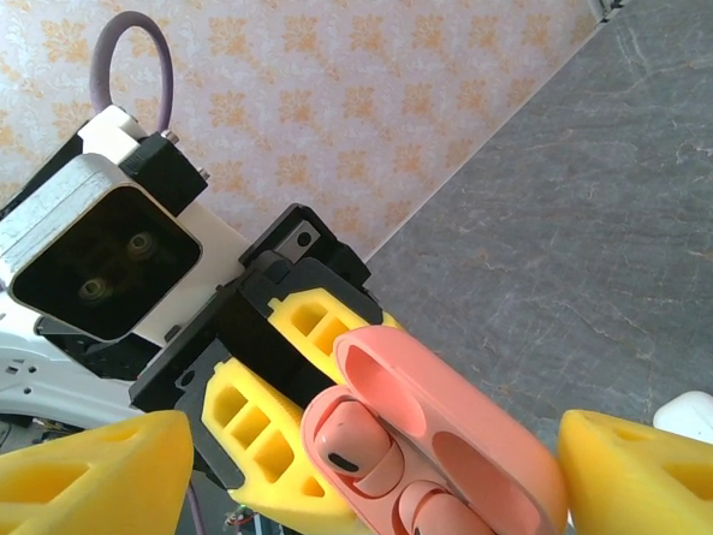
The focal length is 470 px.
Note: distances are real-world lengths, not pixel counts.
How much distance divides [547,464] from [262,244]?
0.423 ft

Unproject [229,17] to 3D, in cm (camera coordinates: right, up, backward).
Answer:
(-16.4, 32.2, -59.8)

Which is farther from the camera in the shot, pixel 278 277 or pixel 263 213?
pixel 263 213

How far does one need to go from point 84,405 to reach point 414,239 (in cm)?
44.0

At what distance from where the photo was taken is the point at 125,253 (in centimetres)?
13.4

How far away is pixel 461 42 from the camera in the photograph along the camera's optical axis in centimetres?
70.0

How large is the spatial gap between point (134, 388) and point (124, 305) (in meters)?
0.039

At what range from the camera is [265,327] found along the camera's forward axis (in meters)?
0.175

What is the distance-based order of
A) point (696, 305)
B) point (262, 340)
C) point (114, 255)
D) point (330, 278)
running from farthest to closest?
point (696, 305) > point (262, 340) > point (330, 278) > point (114, 255)

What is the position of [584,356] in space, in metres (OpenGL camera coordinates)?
(0.198, -0.077, -0.401)

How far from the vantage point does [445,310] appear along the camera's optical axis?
1.797ft

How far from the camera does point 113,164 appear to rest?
0.435 feet

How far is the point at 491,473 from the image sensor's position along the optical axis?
94mm

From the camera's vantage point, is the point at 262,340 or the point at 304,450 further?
the point at 262,340

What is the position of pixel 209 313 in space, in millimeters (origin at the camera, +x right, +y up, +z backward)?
(-51, -16, -167)

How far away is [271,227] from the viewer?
0.613 ft

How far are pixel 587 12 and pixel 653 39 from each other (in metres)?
0.202

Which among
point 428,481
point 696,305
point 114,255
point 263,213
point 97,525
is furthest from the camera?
point 263,213

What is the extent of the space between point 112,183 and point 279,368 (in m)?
0.091

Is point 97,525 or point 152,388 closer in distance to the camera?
point 97,525

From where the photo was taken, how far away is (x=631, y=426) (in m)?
0.081

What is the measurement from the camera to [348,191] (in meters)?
0.755

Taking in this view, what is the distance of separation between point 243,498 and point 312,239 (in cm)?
9.6
